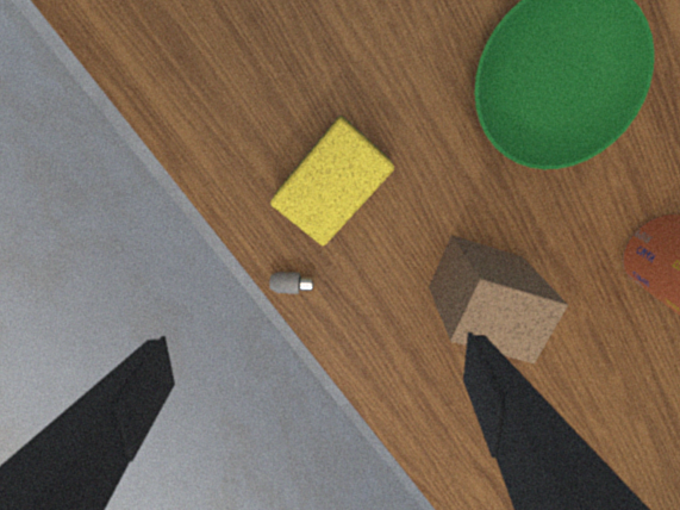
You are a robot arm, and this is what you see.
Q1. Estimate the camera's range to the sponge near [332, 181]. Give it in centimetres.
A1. roughly 36.5 cm

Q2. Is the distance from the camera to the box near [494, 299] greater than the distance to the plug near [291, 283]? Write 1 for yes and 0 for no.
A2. 0

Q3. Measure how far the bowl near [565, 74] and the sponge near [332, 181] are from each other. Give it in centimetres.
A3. roughly 20.6 cm

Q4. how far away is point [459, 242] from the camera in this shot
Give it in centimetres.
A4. roughly 40.2 cm

